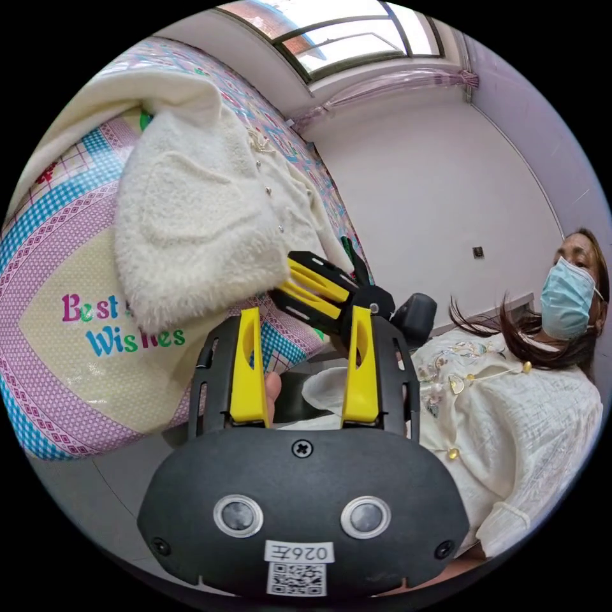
Range to the spot at pixel <212, 382> (metres)? Answer in a sentence.
The depth of the spot at pixel <212, 382> is 0.071 m.
Say how far the spot at pixel <386, 234> is from the spot at pixel <212, 382>. (Unit: metres) Answer in a sentence.
The spot at pixel <212, 382> lies at a distance from the spot at pixel <386, 234> of about 1.546 m.
Say the depth of the spot at pixel <218, 389>. (Unit: metres) Answer in a sentence.
From where the picture was taken, the spot at pixel <218, 389> is about 0.069 m away.
Could you tell me how far apart the spot at pixel <403, 217> and the spot at pixel <360, 194> really are (metres)? Answer in a sentence.
Taking depth into account, the spot at pixel <403, 217> and the spot at pixel <360, 194> are 0.430 m apart.
